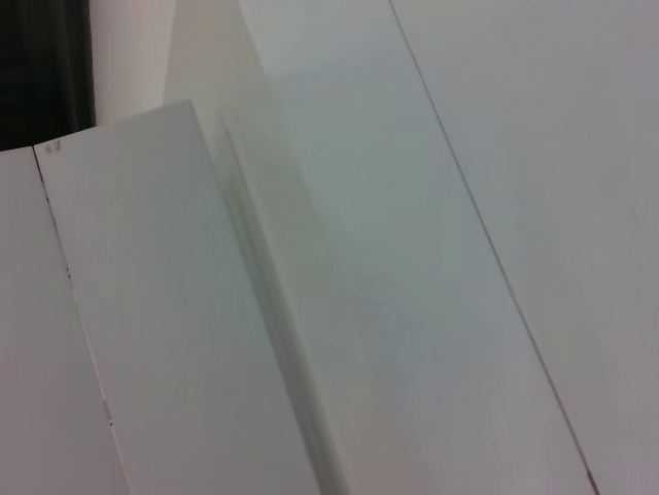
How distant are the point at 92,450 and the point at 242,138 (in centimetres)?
64.1

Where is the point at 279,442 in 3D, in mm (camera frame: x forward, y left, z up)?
(1221, 111, -376)

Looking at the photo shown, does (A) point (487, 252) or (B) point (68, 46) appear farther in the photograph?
(B) point (68, 46)

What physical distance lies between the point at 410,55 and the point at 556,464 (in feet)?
1.331

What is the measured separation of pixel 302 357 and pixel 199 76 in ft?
2.154

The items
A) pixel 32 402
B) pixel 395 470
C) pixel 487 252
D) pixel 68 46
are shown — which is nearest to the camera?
pixel 487 252

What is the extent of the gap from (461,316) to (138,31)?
5.209 feet

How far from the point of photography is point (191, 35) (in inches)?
53.35

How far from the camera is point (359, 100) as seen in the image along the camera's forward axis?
738 mm

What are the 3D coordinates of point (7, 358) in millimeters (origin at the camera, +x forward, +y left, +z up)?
(1161, 606, -200)

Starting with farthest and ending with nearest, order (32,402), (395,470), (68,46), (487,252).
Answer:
(68,46) → (32,402) → (395,470) → (487,252)

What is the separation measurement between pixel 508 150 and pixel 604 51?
11.8 centimetres

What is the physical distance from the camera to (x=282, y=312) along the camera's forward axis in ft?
3.982

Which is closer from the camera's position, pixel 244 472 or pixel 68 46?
pixel 244 472

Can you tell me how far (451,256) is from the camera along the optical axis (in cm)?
63.2

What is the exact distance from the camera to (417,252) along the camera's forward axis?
0.693 meters

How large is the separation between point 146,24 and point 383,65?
128.3 centimetres

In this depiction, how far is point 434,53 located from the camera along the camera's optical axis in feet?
1.877

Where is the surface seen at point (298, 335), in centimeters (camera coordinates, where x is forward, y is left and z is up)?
(115.8, 7.1, -16.0)

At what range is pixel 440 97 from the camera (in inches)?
22.86

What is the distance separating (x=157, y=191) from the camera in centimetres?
129.3

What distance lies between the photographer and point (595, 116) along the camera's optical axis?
0.421 meters

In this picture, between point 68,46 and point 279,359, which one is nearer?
point 279,359
